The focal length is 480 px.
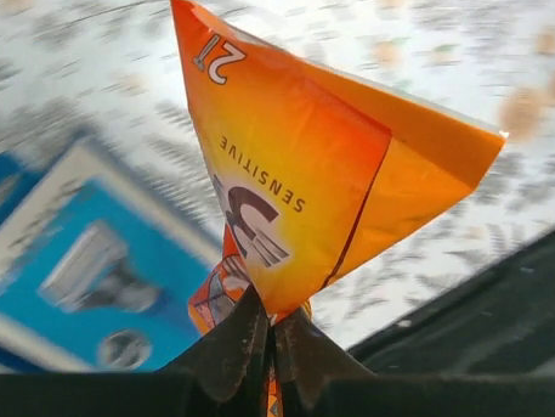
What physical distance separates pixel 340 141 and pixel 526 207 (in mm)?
347

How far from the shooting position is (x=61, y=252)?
0.242 m

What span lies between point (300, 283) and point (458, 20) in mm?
275

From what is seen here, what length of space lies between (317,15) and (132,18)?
0.344 feet

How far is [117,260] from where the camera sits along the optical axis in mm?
253

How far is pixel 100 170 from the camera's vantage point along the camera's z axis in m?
0.235

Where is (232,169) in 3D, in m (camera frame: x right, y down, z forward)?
(-0.010, -0.009, 0.112)

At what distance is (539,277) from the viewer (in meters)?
0.418

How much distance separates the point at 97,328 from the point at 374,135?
222mm

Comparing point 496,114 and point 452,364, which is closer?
point 496,114

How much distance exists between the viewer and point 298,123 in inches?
3.89

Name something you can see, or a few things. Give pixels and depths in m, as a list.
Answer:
- orange packet (309, 169): 0.099 m

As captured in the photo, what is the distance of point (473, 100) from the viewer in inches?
13.28

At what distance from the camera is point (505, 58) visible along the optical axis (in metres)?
0.336

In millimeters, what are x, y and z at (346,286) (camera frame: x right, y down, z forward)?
(51, 58, 350)

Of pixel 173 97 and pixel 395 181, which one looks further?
pixel 173 97

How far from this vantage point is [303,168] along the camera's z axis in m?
0.100
